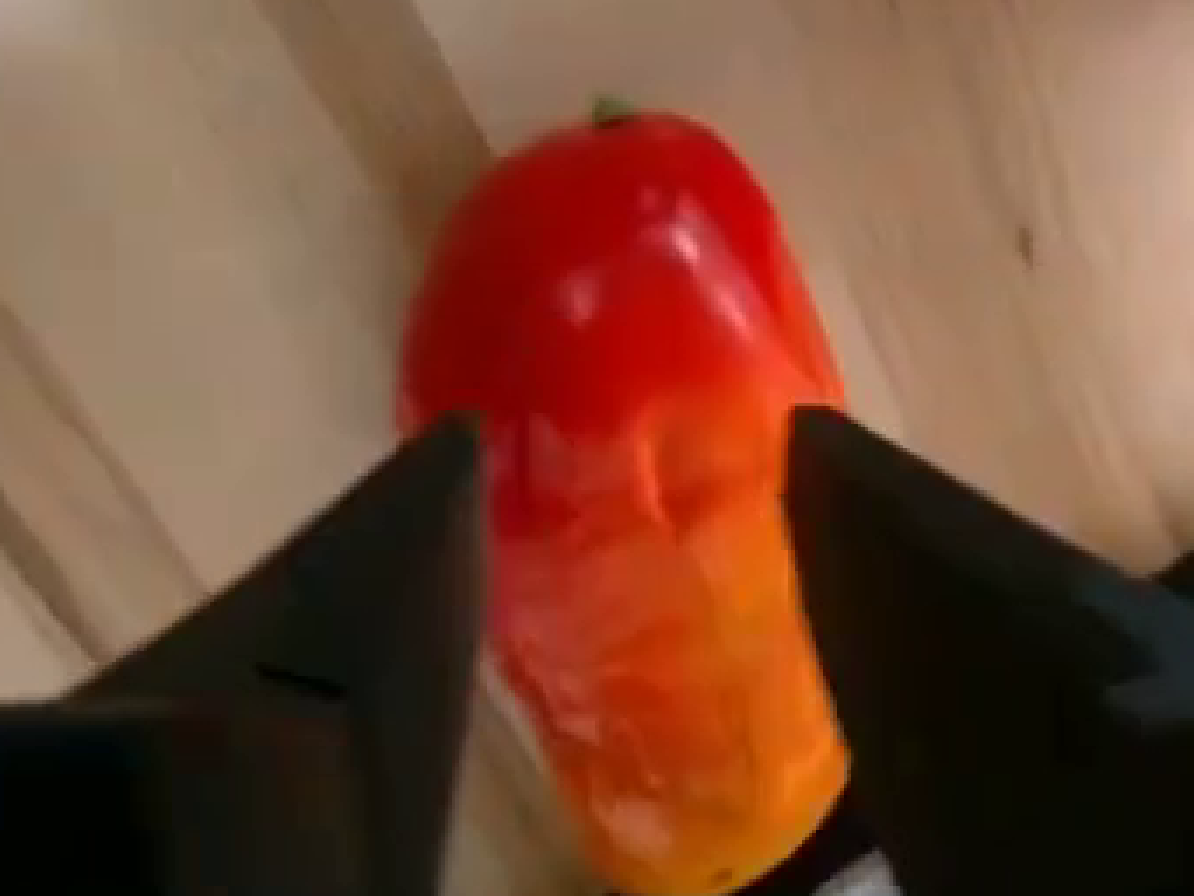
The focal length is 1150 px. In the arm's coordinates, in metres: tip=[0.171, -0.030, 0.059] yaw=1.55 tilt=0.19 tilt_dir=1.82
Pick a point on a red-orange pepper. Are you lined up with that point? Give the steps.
Red-orange pepper: pixel (618, 495)
Where the gripper would land: (621, 396)
Gap right in the picture ~ -0.001 m
Gap up in the picture ~ -0.012 m
Picture right, in the arm's axes = (cos(yaw), sin(yaw)) = (cos(1.55), sin(1.55)) = (0.021, 1.000)
Picture up, in the arm's axes = (-sin(yaw), cos(yaw)) = (-1.000, 0.021)
Move = gap right * picture right + gap up * picture up = -0.001 * (0.021, 1.000) + (-0.012) * (-1.000, 0.021) = (0.012, -0.001) m
Goal = tip + move = (0.171, -0.030) + (0.012, -0.001) = (0.183, -0.031) m
Length of the move = sqrt(0.012**2 + (-0.001)**2) = 0.012 m
Lined up (within 0.02 m)? 0.012 < 0.02, so yes
